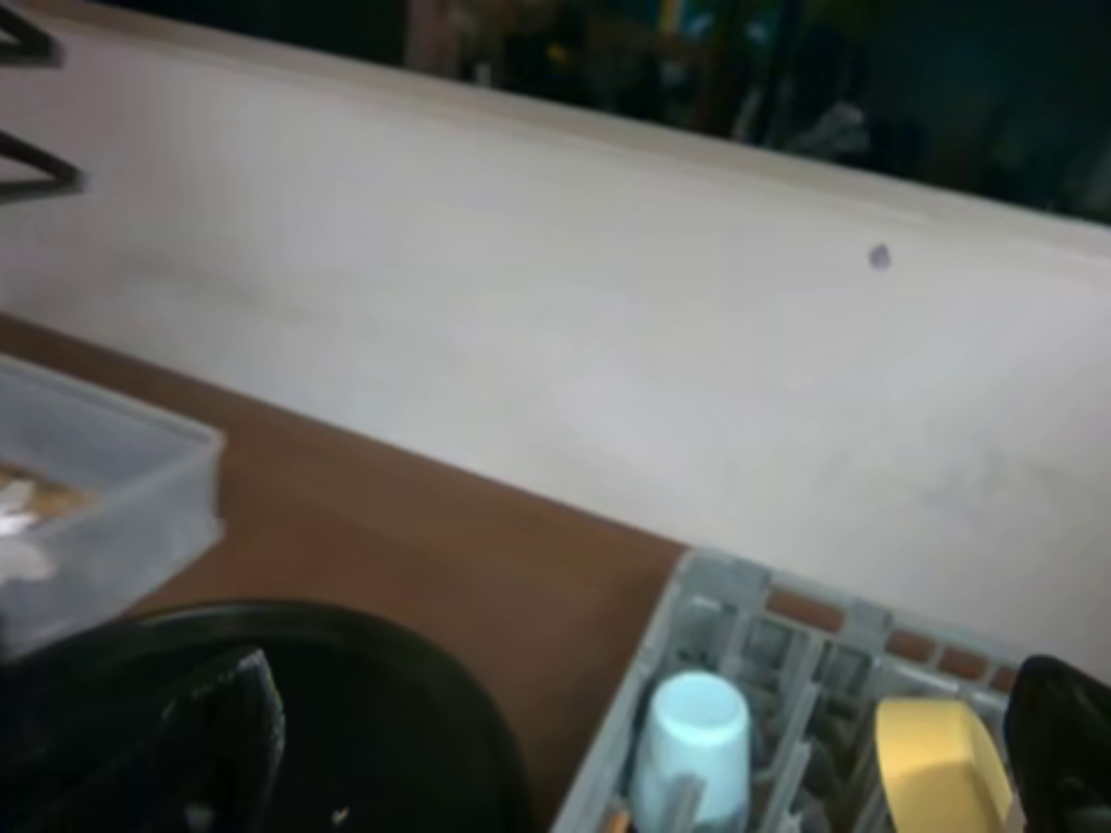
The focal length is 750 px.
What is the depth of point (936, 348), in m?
0.647
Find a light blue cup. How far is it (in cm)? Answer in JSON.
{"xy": [693, 743], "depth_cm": 41.6}
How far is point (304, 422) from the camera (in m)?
0.869
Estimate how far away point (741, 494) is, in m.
0.751
